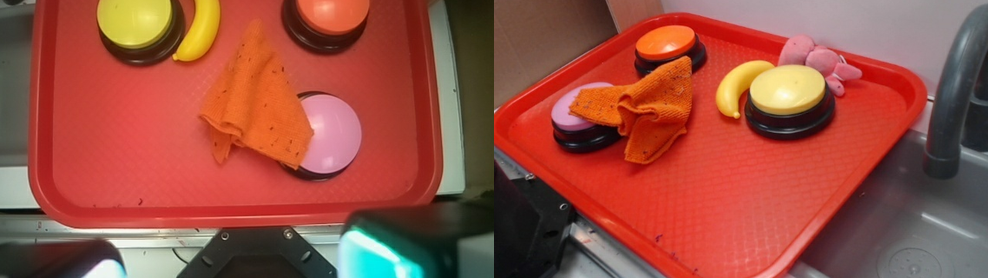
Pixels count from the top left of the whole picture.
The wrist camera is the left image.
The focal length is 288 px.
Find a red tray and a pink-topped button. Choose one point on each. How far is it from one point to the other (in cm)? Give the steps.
Red tray: pixel (93, 167), depth ≈ 28.6 cm
Pink-topped button: pixel (332, 133), depth ≈ 25.8 cm
Difference across the image ≈ 23.4 cm
Depth difference = 28.6 - 25.8 = 2.8 cm
Straight-line distance = √(difference across the image² + depth difference²) = √(23.4² + 2.8²) = 23.6 cm
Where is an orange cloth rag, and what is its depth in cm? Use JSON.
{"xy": [259, 107], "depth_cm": 25.9}
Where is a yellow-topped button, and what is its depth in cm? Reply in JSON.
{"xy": [137, 16], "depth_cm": 26.7}
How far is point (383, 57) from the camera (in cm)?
29.2
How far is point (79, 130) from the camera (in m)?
0.29
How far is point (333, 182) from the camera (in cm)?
28.4
